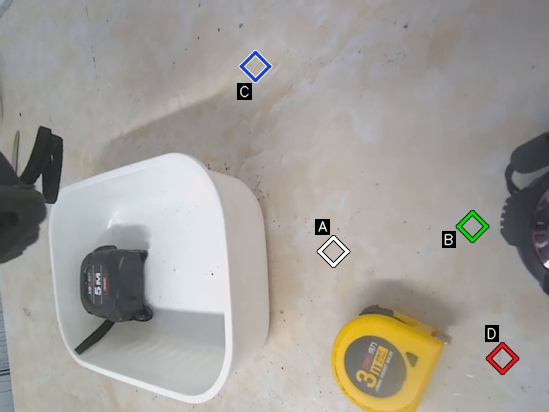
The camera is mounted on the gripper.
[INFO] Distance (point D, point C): 9.4 inches
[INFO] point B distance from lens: 8.0 inches
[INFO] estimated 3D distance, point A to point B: 3.2 inches
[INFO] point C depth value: 11.1 inches
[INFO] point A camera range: 9.7 inches
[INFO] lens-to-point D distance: 7.6 inches
